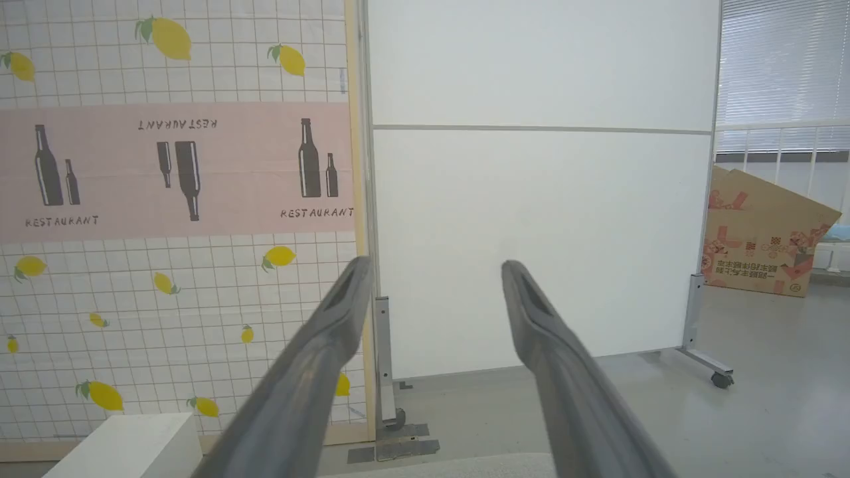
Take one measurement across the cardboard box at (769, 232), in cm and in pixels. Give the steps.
Real span ≈ 61.1 cm
Endpoints: (760, 291), (777, 186)
Span in the image = √((777 - 760)² + (291 - 186)²) = 106 px
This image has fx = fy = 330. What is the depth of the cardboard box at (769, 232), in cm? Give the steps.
Distance = focal length × real span / span in the image = 330 × 61.1 / 106 = 190.2 cm
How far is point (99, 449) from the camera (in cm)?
72.5
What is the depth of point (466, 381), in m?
1.165
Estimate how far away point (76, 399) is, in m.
0.812
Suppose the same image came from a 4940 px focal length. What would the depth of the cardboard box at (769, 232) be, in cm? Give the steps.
Distance = focal length × real span / span in the image = 4940 × 61.1 / 106 = 2847.5 cm
